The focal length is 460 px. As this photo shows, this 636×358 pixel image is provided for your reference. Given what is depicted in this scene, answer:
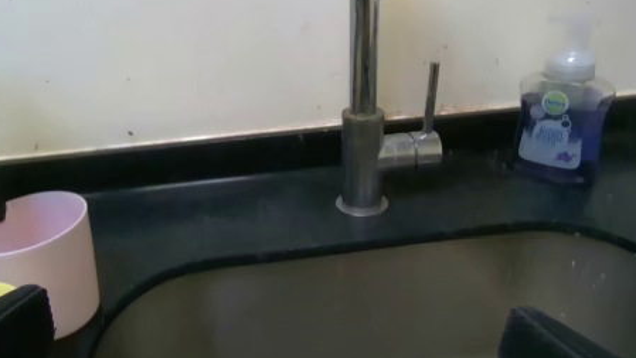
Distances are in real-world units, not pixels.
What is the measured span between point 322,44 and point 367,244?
248mm

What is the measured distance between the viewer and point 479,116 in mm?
617

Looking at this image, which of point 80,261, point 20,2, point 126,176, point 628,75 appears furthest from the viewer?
point 628,75

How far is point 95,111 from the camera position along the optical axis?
530mm

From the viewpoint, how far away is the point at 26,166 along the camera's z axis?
1.708 ft

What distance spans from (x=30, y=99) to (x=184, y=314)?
12.63 inches

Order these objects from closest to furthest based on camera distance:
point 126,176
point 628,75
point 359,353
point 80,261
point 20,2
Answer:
point 80,261 → point 359,353 → point 20,2 → point 126,176 → point 628,75

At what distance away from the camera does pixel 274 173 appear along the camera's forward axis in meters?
0.58

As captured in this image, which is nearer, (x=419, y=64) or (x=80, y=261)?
(x=80, y=261)

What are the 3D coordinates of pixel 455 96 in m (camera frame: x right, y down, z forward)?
(0.180, -0.109, 0.623)

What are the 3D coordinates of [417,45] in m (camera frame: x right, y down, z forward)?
(0.122, -0.166, 0.582)

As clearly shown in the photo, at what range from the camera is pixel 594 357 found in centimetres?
7.8

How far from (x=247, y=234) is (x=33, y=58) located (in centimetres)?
31.6

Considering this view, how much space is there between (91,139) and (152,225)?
0.15 m

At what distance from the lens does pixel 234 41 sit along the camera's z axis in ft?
1.74

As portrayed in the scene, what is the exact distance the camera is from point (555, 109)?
54.7cm

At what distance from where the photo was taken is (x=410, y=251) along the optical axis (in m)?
0.46

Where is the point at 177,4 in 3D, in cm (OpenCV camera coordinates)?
(-15.8, -19.6, 50.1)

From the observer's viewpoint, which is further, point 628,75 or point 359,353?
point 628,75

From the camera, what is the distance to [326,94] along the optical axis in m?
0.58

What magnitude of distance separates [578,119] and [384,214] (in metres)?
0.25

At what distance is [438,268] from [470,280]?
0.04 m

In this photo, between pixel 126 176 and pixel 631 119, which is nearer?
pixel 126 176
